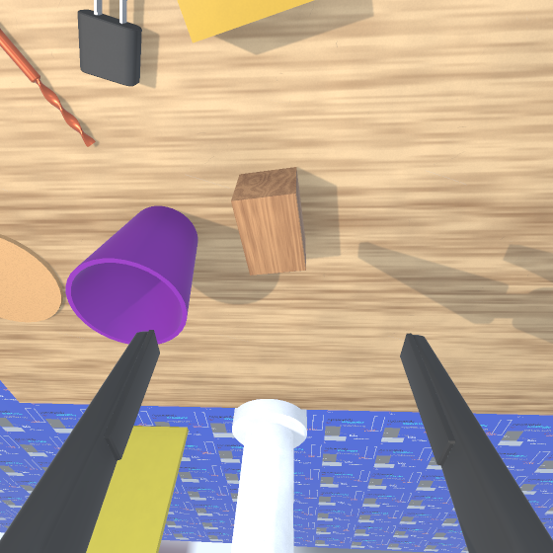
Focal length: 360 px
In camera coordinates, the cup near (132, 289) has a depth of 27 centimeters.
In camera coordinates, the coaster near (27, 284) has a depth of 32 centimeters.
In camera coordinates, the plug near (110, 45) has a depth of 19 centimeters.
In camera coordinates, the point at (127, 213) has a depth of 27 centimeters.
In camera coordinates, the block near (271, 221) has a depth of 22 centimeters.
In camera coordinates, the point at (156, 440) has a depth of 226 centimeters.
